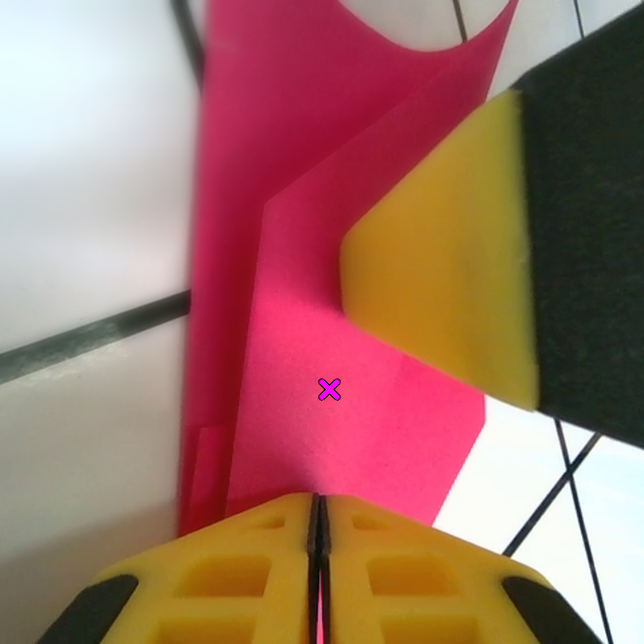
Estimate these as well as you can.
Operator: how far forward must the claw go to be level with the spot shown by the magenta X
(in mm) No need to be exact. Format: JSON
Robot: {"estimate_mm": 21}
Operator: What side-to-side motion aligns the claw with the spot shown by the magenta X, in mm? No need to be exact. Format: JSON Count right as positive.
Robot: {"right_mm": 2}
